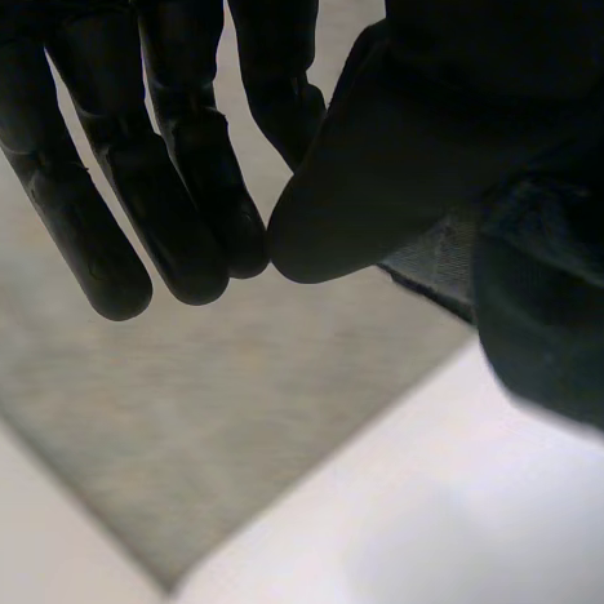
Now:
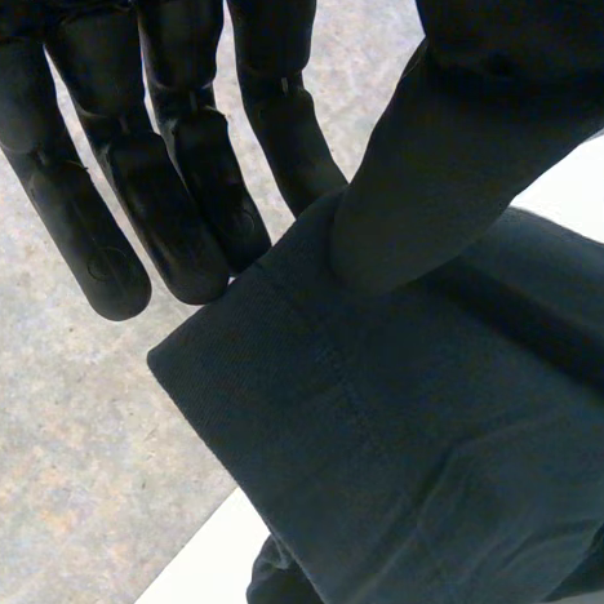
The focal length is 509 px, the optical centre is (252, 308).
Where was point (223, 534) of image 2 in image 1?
[444, 403]
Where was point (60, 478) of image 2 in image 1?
[252, 313]
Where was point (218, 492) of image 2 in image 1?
[436, 355]
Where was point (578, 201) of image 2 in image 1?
out of view
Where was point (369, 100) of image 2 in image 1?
out of view
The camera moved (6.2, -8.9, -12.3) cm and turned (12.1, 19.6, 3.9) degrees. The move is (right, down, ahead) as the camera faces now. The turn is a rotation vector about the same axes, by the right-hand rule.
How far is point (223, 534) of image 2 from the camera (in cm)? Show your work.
Match in image 1: (444, 403)
Lens distortion: small
Corrected for the turn = (444, 403) rotated by (-12.1, -19.6, -3.9) degrees = (276, 503)
Shift in x = 276 − 223 = 53 px
Pixels from centre = 276 − 252 = 24 px
Depth = (focal length × move right − pixels from centre × move ahead) ÷ shift = (509 × 6.2 − 24 × (-12.3)) ÷ 53 = (3155.8 − (-295.2)) ÷ 53 = 3451 ÷ 53 = 65.1 cm
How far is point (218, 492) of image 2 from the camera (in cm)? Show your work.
Match in image 1: (436, 355)
Lens distortion: small
Corrected for the turn = (436, 355) rotated by (-12.1, -19.6, -3.9) degrees = (264, 455)
Shift in x = 264 − 218 = 46 px
Pixels from centre = 264 − 252 = 12 px
Depth = (focal length × move right − pixels from centre × move ahead) ÷ shift = (509 × 6.2 − 12 × (-12.3)) ÷ 46 = (3155.8 − (-147.6)) ÷ 46 = 3303.4 ÷ 46 = 71.8 cm
